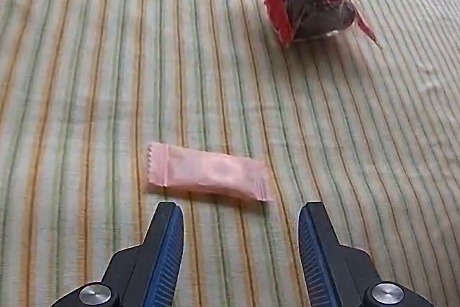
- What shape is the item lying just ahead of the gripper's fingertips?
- It is a narrow rectangle with crimped ends.
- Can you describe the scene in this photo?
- A small pink sealed packet lies on a striped cloth in front of two dark gripper fingers with blue inner pads. Near the top edge is a partly visible item with something dark inside a red and clear wrapper. The cloth is pale with orange and green stripes and a few soft wrinkles.
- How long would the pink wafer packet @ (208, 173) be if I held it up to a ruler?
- around 5.0 cm
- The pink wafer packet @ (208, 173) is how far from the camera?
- Looks like 16.0 cm.
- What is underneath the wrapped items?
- The wrapped items are lying on a striped cloth.
